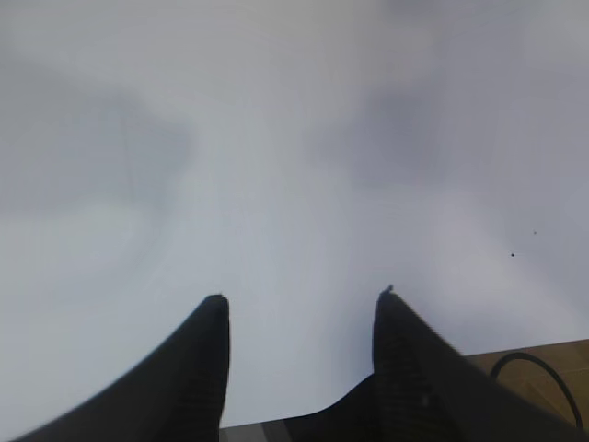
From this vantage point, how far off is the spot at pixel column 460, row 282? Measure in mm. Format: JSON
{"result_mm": 313}
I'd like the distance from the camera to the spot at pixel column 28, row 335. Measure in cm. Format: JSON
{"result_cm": 25.3}
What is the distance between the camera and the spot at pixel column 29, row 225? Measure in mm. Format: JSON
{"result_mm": 248}
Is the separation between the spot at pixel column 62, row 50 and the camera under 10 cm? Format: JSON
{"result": false}
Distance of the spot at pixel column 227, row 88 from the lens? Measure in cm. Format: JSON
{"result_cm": 26.6}
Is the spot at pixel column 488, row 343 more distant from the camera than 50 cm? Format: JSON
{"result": false}
